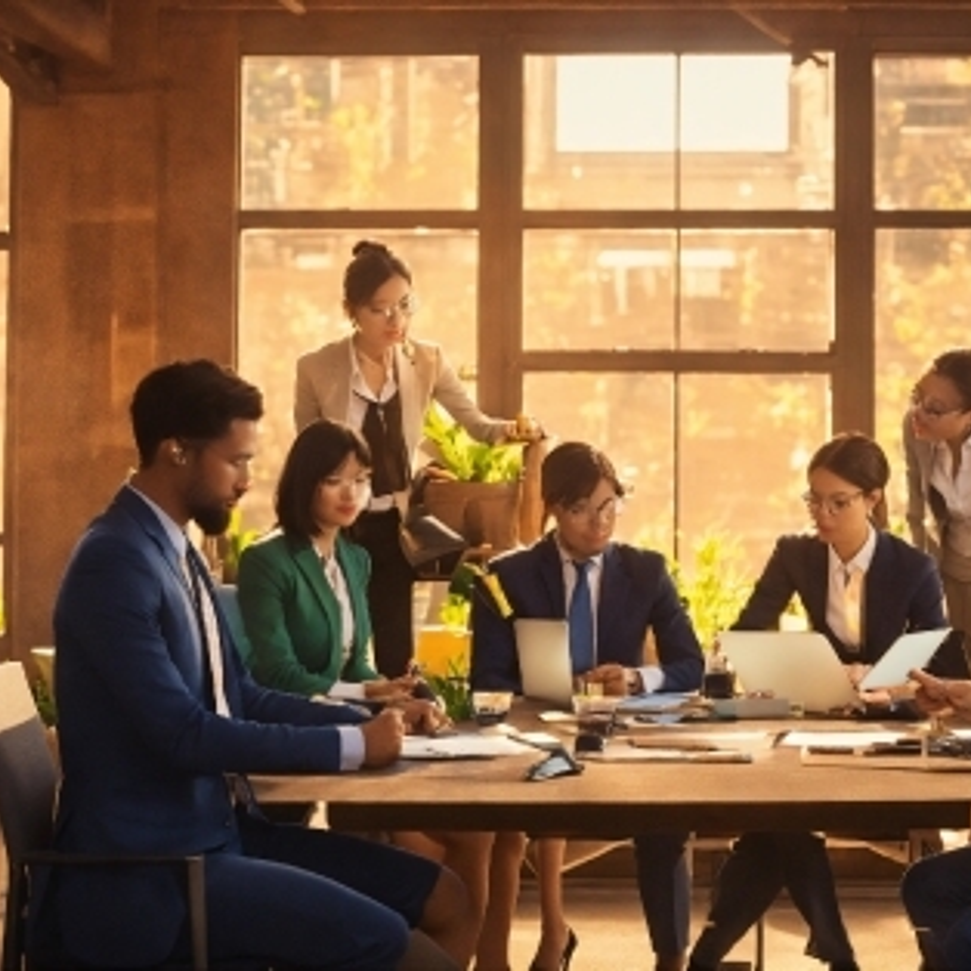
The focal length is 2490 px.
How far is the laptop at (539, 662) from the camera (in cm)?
555.9
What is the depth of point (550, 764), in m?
4.209
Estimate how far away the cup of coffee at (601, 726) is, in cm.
513.3
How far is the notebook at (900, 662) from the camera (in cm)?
504.3
